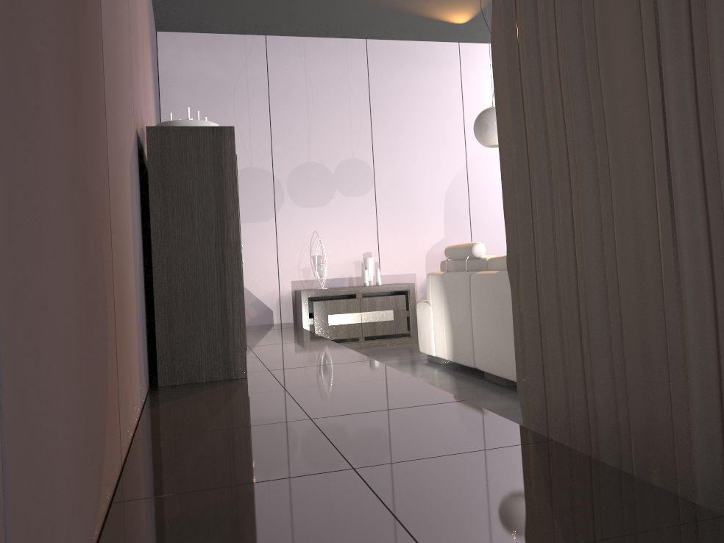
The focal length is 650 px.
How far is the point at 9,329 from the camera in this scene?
66cm

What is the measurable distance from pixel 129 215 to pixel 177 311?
683 mm

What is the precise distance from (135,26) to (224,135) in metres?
0.68

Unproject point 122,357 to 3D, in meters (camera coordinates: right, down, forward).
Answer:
(-0.63, 0.22, 1.72)

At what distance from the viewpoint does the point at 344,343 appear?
5.93 meters

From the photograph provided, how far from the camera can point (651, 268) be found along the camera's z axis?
144 cm

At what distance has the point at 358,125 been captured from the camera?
638 cm

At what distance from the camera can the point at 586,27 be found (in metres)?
1.58

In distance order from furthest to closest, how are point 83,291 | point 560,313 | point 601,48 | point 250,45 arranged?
point 250,45
point 560,313
point 601,48
point 83,291

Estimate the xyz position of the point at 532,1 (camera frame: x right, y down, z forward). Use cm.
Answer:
(49, -78, 184)

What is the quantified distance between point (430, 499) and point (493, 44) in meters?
1.42

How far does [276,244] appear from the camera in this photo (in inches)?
243

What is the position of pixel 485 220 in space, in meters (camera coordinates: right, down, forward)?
(1.28, -0.53, 6.73)

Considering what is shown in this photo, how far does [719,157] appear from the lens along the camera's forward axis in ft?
4.00

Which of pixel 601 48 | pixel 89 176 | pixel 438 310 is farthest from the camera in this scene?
pixel 438 310

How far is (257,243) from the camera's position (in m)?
6.12

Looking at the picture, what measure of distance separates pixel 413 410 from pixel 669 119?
110 centimetres

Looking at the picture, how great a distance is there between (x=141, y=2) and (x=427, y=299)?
2.73 meters

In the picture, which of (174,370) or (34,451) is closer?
(34,451)

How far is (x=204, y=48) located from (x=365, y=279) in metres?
2.62

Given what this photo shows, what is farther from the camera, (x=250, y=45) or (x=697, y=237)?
(x=250, y=45)

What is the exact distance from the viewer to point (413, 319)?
6.08 m

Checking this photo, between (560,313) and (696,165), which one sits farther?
(560,313)
